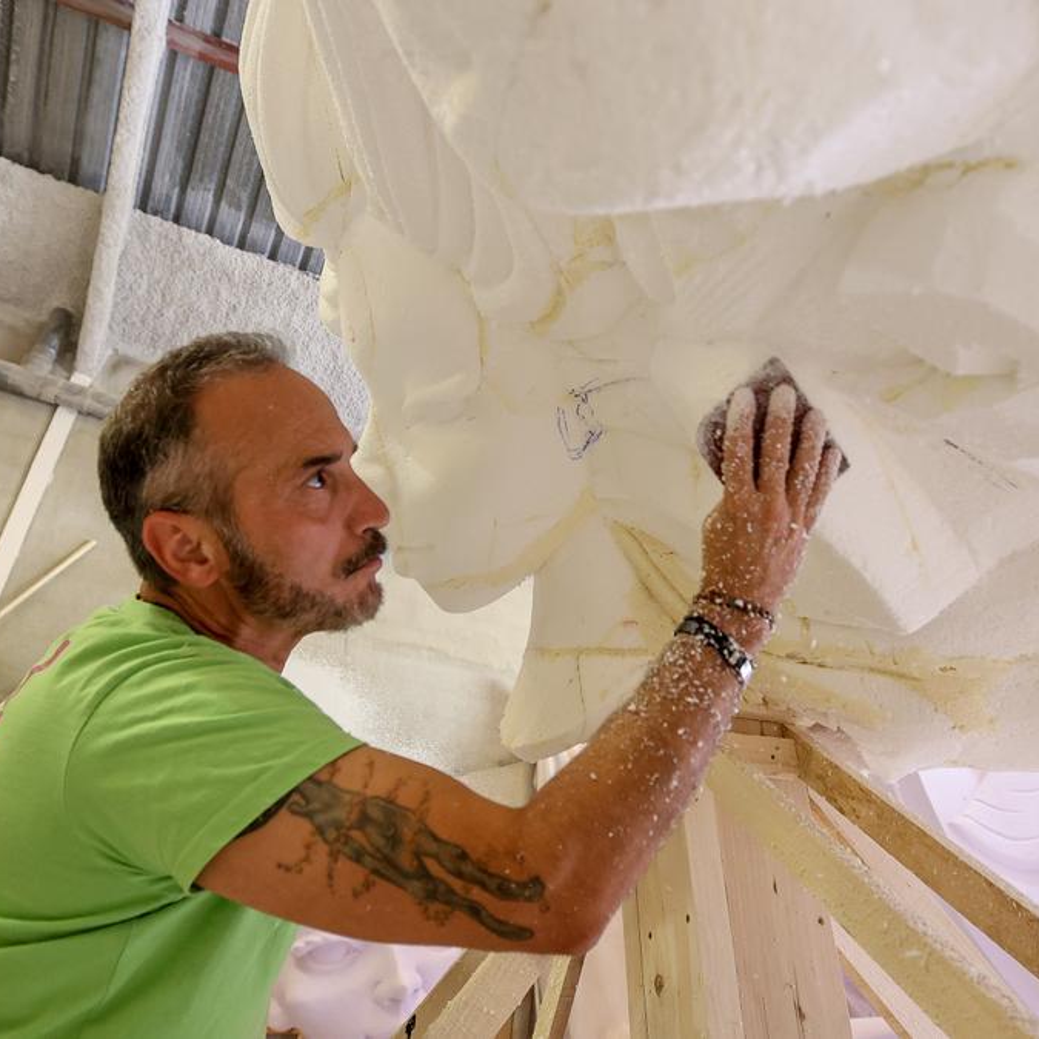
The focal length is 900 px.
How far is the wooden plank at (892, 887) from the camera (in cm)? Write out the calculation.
Endpoints: (812, 807), (986, 958)
Real size ≈ 33.3 cm
Size in the image = √((986 - 812)² + (958 - 807)²) = 230 px
Distance = focal length · real size / size in the image = 900 · 33.3 / 230 = 130.3 cm
